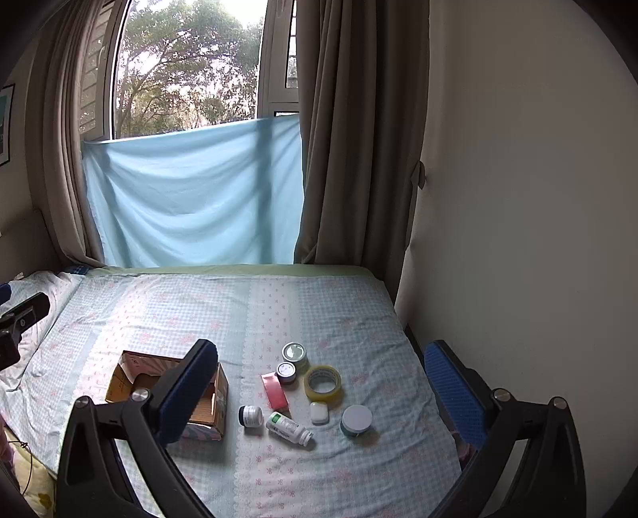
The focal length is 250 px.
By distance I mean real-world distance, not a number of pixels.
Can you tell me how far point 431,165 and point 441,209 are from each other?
0.18 meters

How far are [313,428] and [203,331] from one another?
468mm

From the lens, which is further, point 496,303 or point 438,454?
point 496,303

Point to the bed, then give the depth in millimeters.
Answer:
(359,319), 813 millimeters

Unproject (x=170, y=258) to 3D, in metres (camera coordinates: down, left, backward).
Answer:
(-0.011, 0.840, -1.213)

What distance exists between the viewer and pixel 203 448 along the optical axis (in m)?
0.40

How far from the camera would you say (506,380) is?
0.45 meters

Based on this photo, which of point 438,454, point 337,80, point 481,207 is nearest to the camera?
point 438,454

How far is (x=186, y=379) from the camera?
7.7 centimetres

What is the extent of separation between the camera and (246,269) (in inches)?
39.91

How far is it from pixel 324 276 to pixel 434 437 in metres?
0.71

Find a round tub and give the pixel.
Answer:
(356, 420)

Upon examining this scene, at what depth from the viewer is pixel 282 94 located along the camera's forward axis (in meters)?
0.91

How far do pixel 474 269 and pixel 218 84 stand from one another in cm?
129.8

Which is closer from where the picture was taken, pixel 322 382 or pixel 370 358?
pixel 322 382

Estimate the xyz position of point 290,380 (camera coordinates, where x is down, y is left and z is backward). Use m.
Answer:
(0.319, 0.077, -0.590)

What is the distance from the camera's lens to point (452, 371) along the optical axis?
3.24 inches

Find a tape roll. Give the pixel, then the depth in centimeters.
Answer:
(323, 385), 59.5 centimeters

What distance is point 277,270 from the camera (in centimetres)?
102.4

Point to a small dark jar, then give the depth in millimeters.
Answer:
(251, 417), 464 millimeters

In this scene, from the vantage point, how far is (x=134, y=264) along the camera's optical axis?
1204 mm

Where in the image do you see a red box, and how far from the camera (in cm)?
(275,391), 53.4 cm

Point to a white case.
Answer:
[319, 413]
